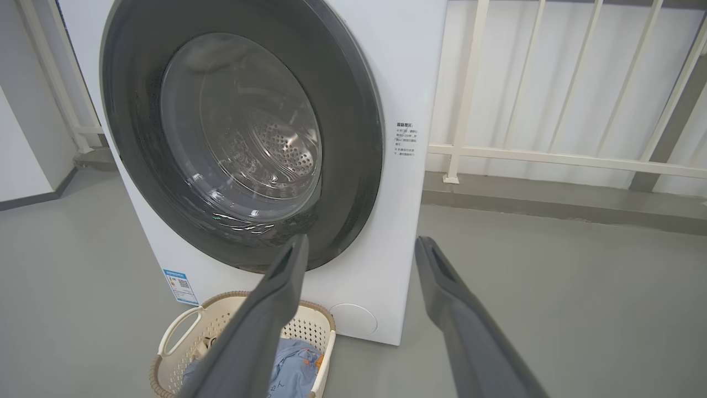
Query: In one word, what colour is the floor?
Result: Grey
Query: Is the white railing at (552,158) or the door at (353,137) the nearer one?
Result: The door
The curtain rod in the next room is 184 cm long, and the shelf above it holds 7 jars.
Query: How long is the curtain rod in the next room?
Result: The curtain rod is 184 cm long.
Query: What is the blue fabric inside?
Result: The blue fabric is inside the basket.
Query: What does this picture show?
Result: A front-loading washing machine with a dark round door stands on a grey floor, with a basket of cloth items in front of it and two gripper fingers in the foreground.
Query: Depth to the surface at (414,69), please. Use centimetres.
Result: 33 centimetres
